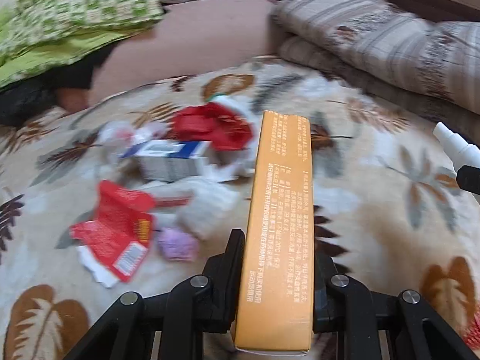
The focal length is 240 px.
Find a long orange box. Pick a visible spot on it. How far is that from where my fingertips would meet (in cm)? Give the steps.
Where the fingertips would meet: pixel (269, 236), depth ≈ 13.1 cm
Long orange box: pixel (280, 211), depth ≈ 8.1 cm
Ahead = object depth - fingertip depth = 8.1 - 13.1 = -5.0 cm
Right of the fingertips ≈ 0.4 cm
Down from the fingertips ≈ -2.2 cm
Straight-line distance = √(ahead² + right² + down²) = √((-5.0)² + 0.4² + (-2.2)²) = 5.5 cm
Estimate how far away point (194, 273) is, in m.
0.173
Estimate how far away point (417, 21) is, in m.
0.453
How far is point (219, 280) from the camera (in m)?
0.076
